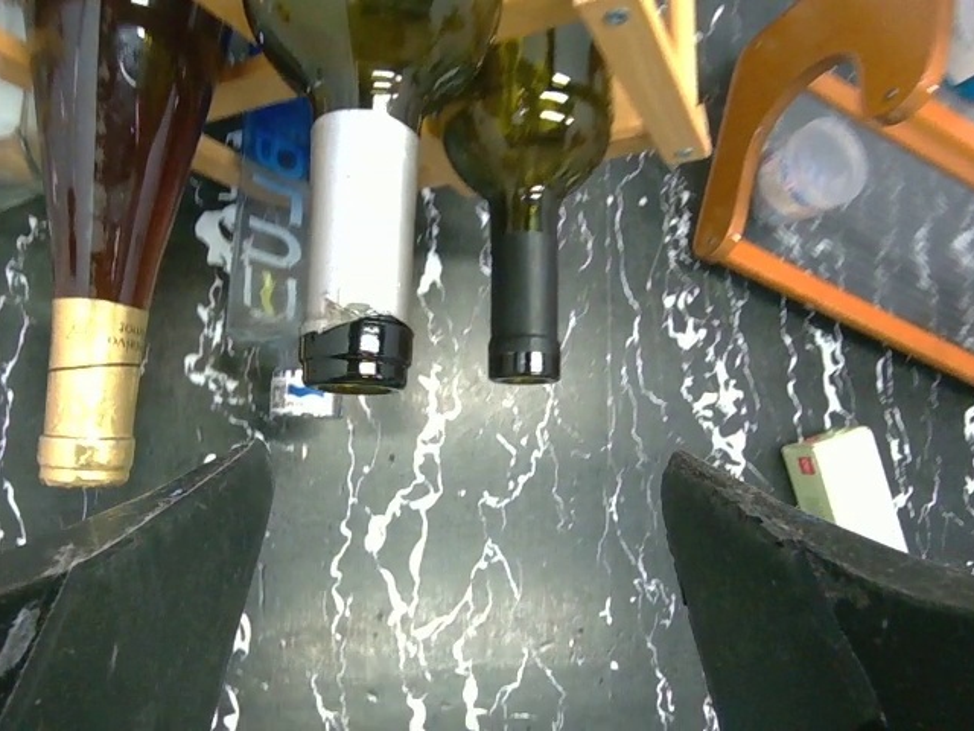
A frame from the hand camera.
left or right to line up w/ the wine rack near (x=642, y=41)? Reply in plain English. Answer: The lateral correction needed for the wine rack near (x=642, y=41) is to the right.
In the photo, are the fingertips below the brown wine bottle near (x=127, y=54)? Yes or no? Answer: Yes.
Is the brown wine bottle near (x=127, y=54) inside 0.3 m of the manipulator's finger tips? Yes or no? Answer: yes
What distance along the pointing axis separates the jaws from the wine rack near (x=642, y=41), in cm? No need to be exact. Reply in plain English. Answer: The axial distance from the jaws to the wine rack near (x=642, y=41) is 14 cm.
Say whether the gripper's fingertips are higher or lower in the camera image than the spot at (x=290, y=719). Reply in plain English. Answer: The gripper's fingertips are higher in the camera image.
